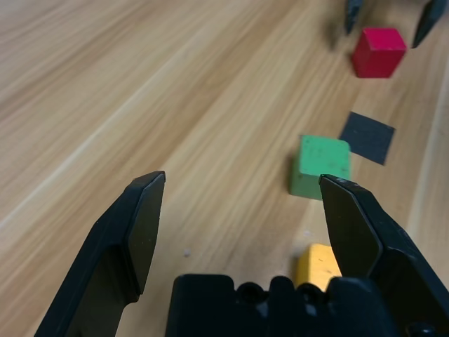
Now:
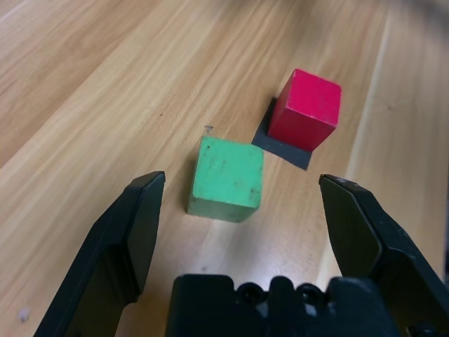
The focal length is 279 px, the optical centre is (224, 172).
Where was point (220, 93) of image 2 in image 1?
[307, 111]
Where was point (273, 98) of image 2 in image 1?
[350, 112]
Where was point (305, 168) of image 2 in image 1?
[382, 164]
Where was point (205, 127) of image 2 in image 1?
[298, 135]
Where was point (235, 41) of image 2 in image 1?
[315, 73]
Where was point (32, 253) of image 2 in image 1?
[188, 215]
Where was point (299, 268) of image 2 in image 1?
hidden
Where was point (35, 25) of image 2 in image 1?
[176, 75]
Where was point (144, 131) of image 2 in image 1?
[254, 139]
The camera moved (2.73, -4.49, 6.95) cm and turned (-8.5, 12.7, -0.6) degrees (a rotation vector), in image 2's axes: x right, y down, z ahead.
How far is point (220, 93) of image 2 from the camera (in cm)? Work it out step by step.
In image 1: (307, 111)
Lens distortion: small
Corrected for the turn = (307, 111) rotated by (8.5, -12.7, 0.6) degrees = (246, 70)
Disparity in x = 246 − 220 = 26 px
Pixels from centre = 246 − 224 = 22 px
Depth = (focal length × move right − pixels from centre × move ahead) / disparity = (279 × 2.73 − 22 × 6.95) / 26 = (761.67 − 152.9) / 26 = 608.77 / 26 = 23.4 cm
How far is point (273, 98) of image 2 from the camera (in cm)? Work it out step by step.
In image 1: (350, 112)
Lens distortion: small
Corrected for the turn = (350, 112) rotated by (8.5, -12.7, 0.6) degrees = (286, 74)
Disparity in y = 74 − 98 = -24 px
Pixels from centre = 74 − 172 = -98 px
Depth = (focal length × move down − pixels from centre × move ahead) / disparity = (279 × (-4.49) − (-98) × 6.95) / (-24) = (-1252.71 − (-681.1)) / (-24) = -571.61 / (-24) = 23.8 cm
